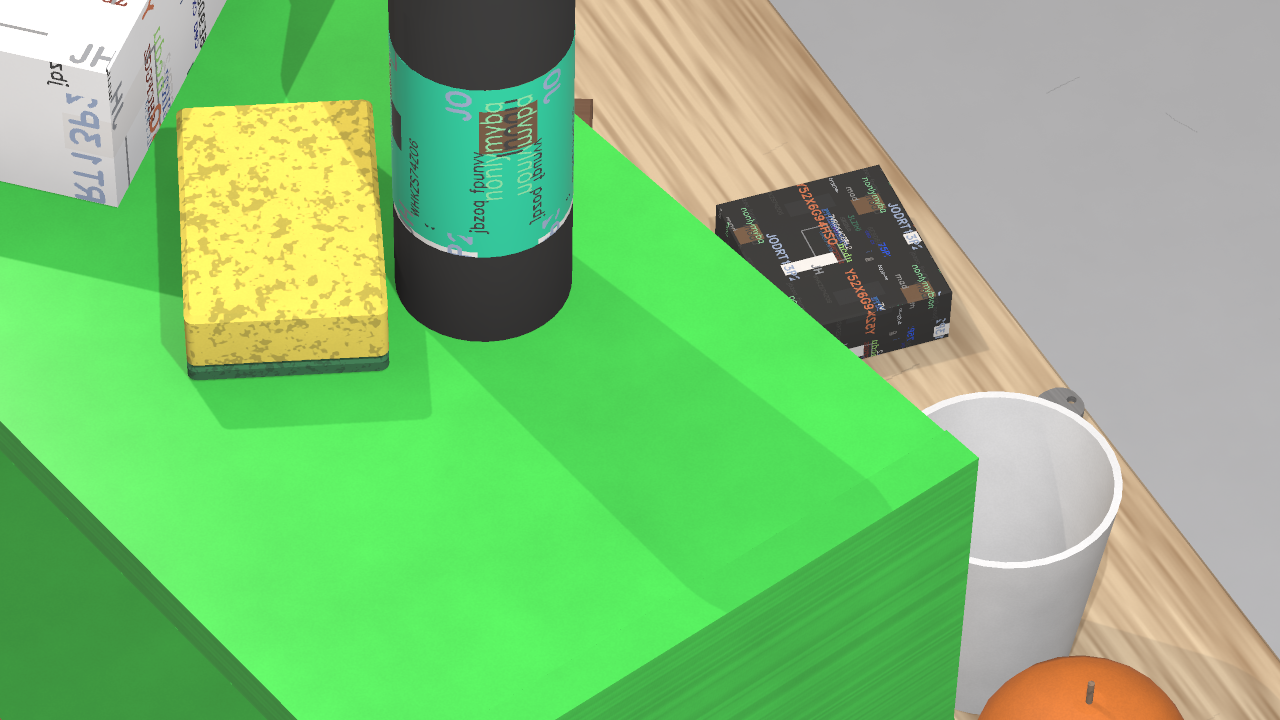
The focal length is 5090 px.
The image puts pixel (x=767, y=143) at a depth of 2.1 m.
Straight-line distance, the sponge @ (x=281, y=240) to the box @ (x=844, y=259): 0.4 m.
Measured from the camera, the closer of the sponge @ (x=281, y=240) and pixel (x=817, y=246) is the sponge @ (x=281, y=240).
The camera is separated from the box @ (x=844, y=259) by 2.0 m.
